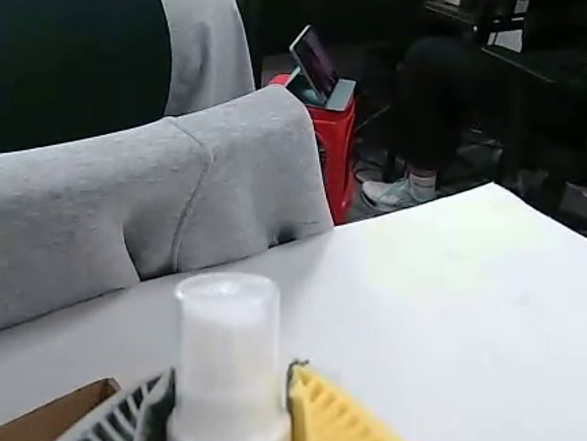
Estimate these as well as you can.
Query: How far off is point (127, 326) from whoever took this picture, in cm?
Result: About 49.1 cm.
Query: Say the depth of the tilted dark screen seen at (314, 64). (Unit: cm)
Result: Looks like 175.2 cm.
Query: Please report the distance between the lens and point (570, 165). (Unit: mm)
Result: Its depth is about 1710 mm.
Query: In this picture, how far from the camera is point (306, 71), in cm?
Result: Estimated at 169.4 cm.
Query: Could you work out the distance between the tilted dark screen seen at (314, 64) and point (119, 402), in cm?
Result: I get 171.6 cm.
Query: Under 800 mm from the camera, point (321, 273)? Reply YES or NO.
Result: YES
